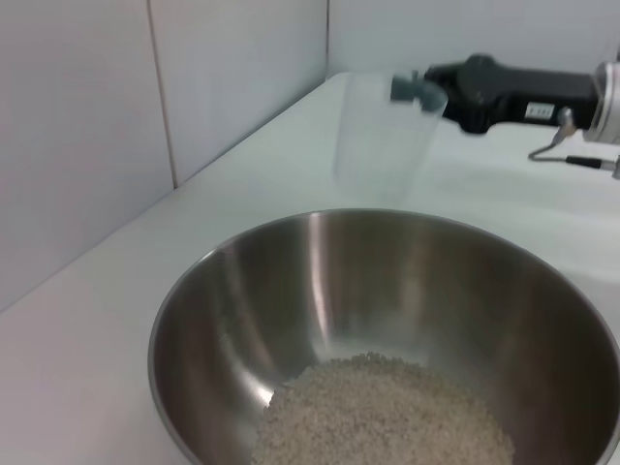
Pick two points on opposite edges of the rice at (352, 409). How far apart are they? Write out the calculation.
Physical span ≈ 12.6 cm
Opposite edges: (268, 409), (486, 409)
Span in pixels = 486 - 268 = 218 px
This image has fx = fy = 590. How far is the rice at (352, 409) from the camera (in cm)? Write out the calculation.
Depth = focal length · physical span / span in pixels = 590 · 12.6 / 218 = 34.1 cm
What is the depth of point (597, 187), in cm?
57.5
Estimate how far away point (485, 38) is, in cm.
77.7
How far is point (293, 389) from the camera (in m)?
0.363
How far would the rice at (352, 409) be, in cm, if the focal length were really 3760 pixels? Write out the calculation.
Depth = focal length · physical span / span in pixels = 3760 · 12.6 / 218 = 217.3 cm
